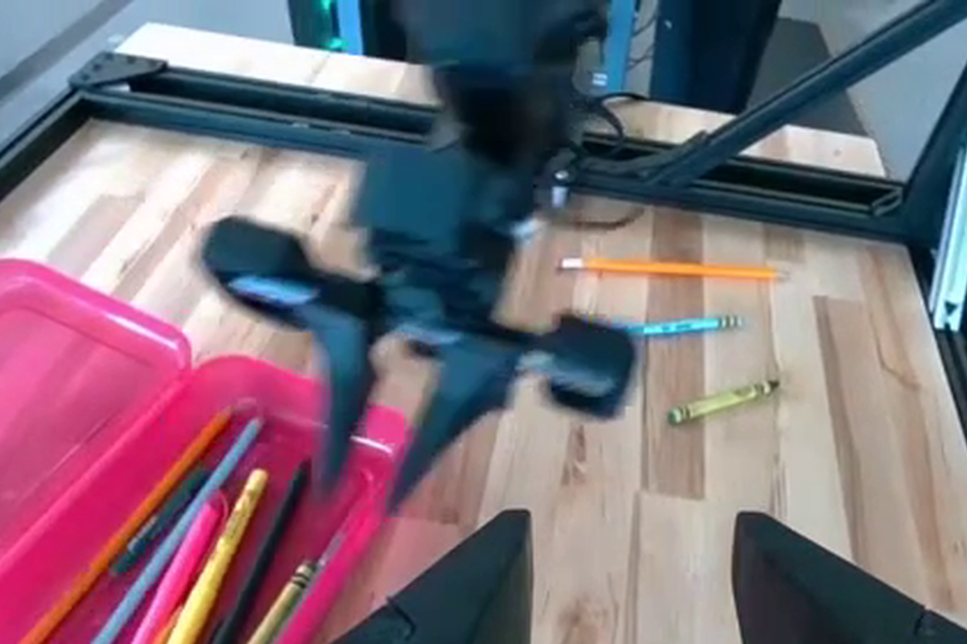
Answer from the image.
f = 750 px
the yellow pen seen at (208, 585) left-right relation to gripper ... left
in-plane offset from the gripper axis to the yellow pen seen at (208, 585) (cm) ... 19.3 to the left, 14.8 down
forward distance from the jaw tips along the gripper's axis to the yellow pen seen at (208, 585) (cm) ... 22.3
